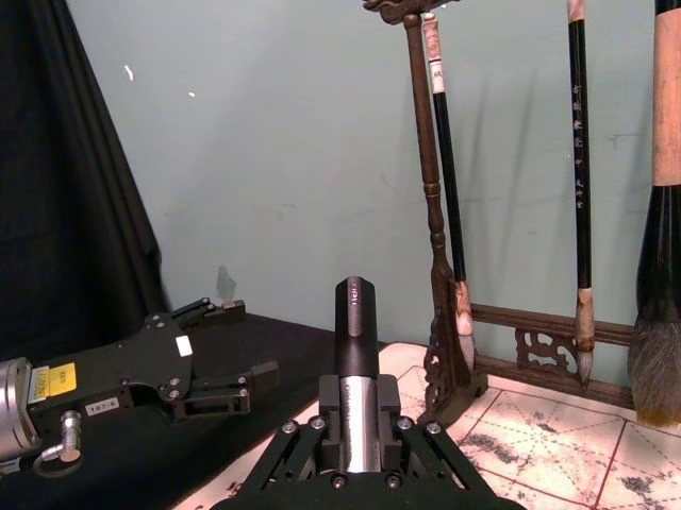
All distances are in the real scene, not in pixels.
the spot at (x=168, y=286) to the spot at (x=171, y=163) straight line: 0.300 m
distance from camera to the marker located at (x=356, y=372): 0.161 m
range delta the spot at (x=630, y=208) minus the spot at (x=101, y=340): -0.526 m
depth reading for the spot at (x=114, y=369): 0.272 m
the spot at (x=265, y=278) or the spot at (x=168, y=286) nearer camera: The spot at (x=265, y=278)
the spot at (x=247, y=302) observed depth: 0.736 m
